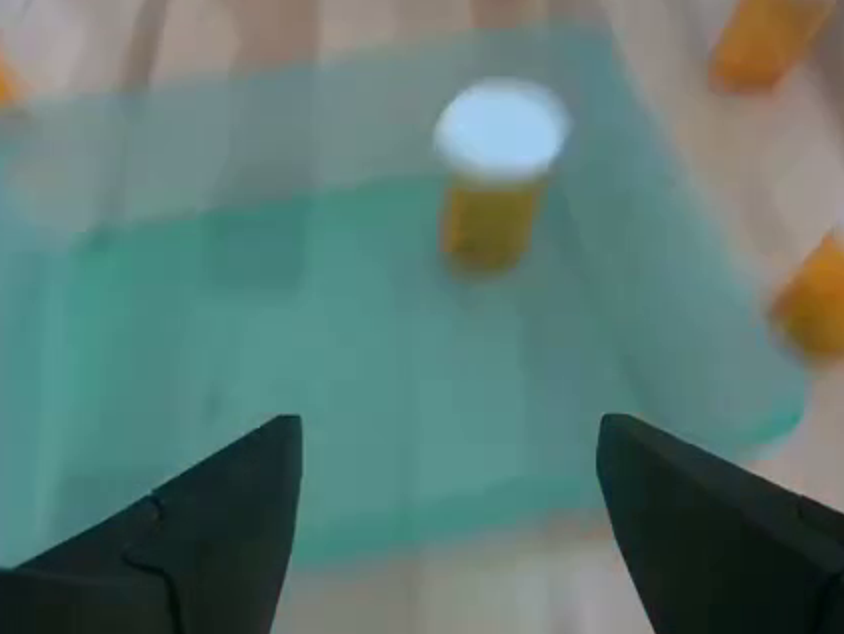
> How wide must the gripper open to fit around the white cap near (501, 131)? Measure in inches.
1.8 in
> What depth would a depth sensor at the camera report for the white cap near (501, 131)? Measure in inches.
9.2 in
